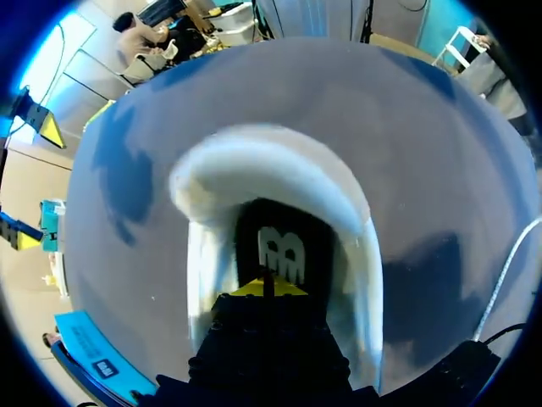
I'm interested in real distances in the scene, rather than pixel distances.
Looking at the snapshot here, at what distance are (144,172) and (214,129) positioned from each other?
0.122 metres

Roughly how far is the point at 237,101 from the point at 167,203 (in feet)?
0.476

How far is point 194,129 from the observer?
0.191 m

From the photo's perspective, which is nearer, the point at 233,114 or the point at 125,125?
the point at 233,114

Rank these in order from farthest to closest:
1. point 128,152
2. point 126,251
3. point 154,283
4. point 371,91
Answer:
point 128,152 > point 126,251 > point 154,283 > point 371,91

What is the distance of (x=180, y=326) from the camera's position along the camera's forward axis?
160mm

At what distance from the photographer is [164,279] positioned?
0.173 meters

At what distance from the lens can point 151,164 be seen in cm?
20.2

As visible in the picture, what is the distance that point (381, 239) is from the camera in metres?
0.129

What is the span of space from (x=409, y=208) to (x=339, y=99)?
129 millimetres

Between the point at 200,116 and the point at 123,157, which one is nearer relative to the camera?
the point at 200,116

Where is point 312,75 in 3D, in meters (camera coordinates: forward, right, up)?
(0.165, 0.050, 0.157)

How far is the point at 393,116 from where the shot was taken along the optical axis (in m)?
0.137

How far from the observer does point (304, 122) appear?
0.520 feet

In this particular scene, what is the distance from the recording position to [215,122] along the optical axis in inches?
7.23

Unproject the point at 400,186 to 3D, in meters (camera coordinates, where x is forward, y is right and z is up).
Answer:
(0.129, 0.118, 0.019)

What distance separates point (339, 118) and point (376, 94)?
0.212ft
